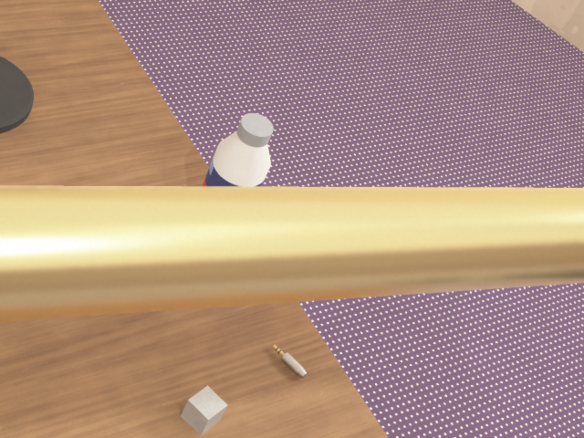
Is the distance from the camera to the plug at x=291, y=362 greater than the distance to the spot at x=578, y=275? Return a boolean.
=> true
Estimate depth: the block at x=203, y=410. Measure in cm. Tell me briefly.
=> Depth: 92.7 centimetres.
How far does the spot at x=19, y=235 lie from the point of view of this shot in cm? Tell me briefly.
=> Depth: 41.6 centimetres.
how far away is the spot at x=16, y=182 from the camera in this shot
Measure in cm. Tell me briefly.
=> Maybe 105.8 centimetres.
